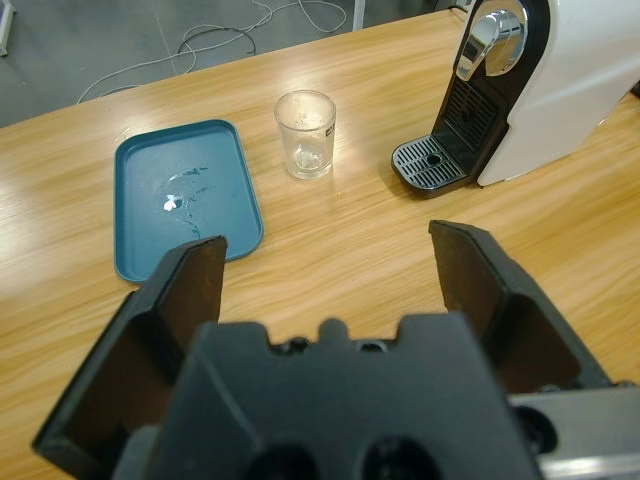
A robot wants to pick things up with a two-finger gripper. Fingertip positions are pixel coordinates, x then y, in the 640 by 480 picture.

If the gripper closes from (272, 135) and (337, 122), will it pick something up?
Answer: Yes

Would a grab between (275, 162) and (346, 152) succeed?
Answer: No

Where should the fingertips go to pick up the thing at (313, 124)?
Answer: [[271, 133], [342, 130]]

